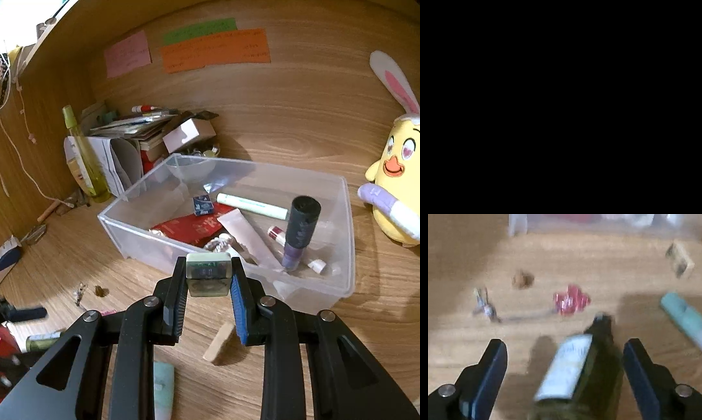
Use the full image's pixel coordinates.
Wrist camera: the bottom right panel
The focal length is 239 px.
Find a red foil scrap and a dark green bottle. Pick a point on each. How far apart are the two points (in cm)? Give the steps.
Red foil scrap: at (570, 299), depth ≈ 19.1 cm
Dark green bottle: at (580, 393), depth ≈ 9.5 cm
Offset across the image ≈ 3.5 cm
Depth offset = 19.1 − 9.5 = 9.6 cm
Straight-line distance = √(offset across the image² + depth offset²) = √(3.5² + 9.6²) = 10.2 cm
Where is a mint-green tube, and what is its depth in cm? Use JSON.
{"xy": [691, 323], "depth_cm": 17.8}
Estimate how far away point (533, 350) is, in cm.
15.8
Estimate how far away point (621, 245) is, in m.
0.250
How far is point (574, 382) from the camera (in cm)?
10.0
